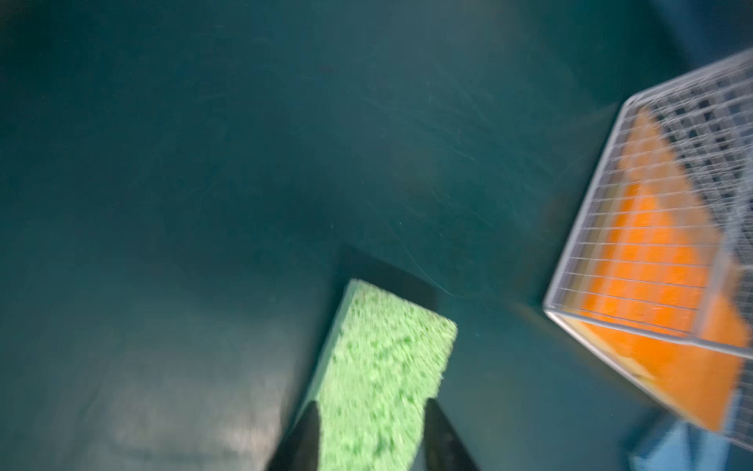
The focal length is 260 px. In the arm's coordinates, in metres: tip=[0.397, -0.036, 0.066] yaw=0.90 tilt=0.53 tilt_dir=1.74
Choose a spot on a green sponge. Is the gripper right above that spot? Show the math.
Green sponge: pixel (388, 347)
Where the gripper would land: (339, 362)
Error right in the picture ~ 0.027 m
Error up in the picture ~ 0.003 m
Picture right, in the arm's axes = (cos(yaw), sin(yaw)) = (cos(0.90), sin(0.90)) = (0.622, 0.783)
Picture up, in the arm's axes = (-sin(yaw), cos(yaw)) = (-0.783, 0.622)
Move = error right * picture right + error up * picture up = 0.027 * (0.622, 0.783) + 0.003 * (-0.783, 0.622) = (0.014, 0.023) m
Goal = tip + move = (0.397, -0.036) + (0.014, 0.023) = (0.411, -0.013) m
Length of the move = sqrt(0.014**2 + 0.023**2) = 0.027 m
Lined up (within 0.02 m)? 0.027 >= 0.02, so no
